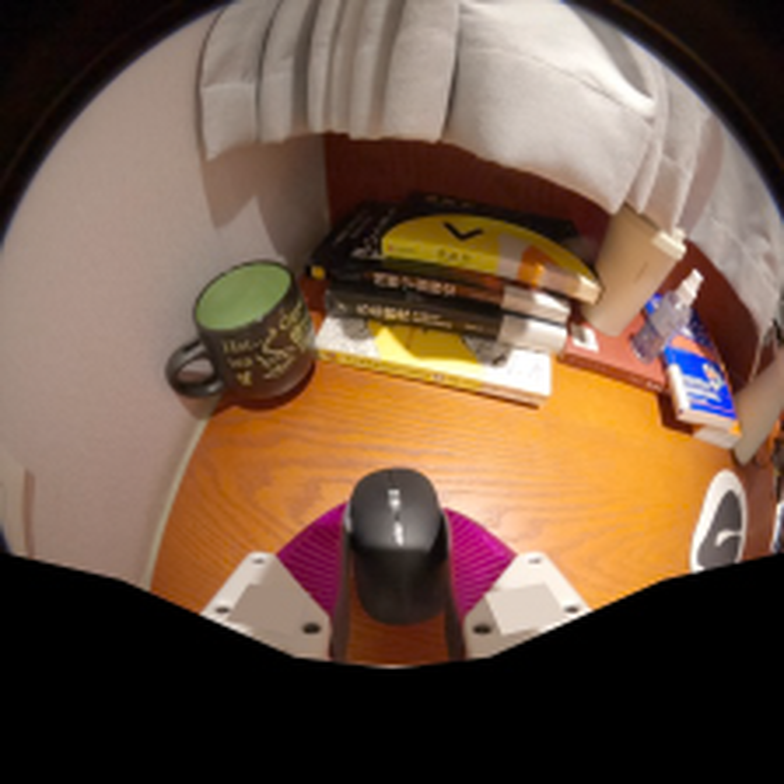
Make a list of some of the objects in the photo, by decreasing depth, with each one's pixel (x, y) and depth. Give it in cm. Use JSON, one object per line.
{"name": "book", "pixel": [414, 204], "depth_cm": 29.6}
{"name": "book", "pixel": [358, 243], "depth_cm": 27.4}
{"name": "book", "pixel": [586, 348], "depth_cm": 27.2}
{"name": "book", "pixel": [341, 299], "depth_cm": 26.2}
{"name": "book", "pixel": [425, 355], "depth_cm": 25.9}
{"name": "book", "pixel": [488, 239], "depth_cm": 24.8}
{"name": "book", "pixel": [544, 306], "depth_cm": 23.0}
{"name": "black mug", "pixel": [257, 327], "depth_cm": 18.0}

